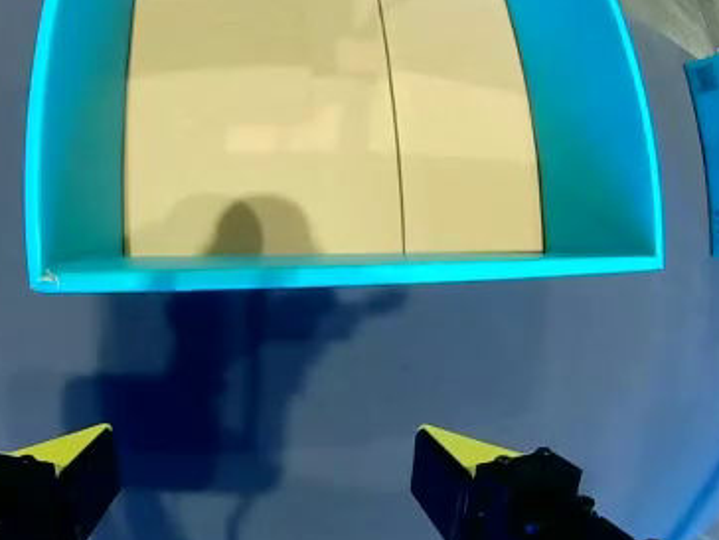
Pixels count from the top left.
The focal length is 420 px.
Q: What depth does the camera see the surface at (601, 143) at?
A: 28.3 centimeters.
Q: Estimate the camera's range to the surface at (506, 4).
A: 35.4 centimeters.
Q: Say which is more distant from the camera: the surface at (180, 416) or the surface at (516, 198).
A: The surface at (516, 198).
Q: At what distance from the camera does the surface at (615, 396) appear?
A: 41.9 centimeters.
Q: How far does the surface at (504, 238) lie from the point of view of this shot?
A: 35.6 centimeters.
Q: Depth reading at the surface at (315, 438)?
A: 32.0 centimeters.
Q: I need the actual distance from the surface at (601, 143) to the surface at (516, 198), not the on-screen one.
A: 9.9 centimeters.
